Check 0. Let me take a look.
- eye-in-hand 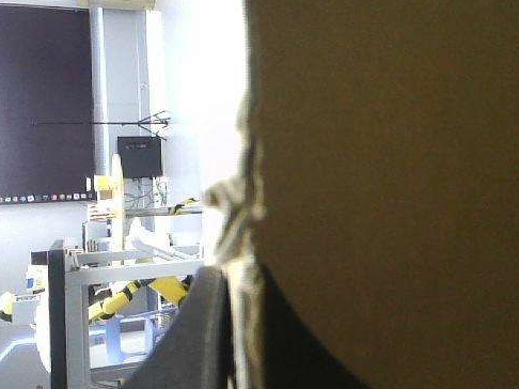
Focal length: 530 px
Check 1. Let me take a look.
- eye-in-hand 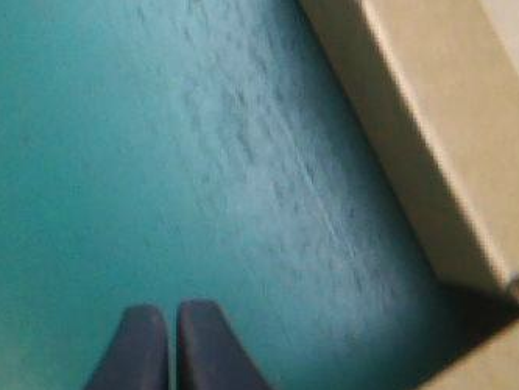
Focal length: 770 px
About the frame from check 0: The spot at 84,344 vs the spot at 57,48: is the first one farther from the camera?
Nope.
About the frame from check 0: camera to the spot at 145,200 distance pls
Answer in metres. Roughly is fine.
5.6 m from the camera.
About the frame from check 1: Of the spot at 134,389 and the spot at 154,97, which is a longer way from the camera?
That's the spot at 154,97.
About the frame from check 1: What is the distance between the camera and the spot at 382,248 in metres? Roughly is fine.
I'd say 0.4 m.
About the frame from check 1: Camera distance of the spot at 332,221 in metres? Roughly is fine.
Maybe 0.4 m.
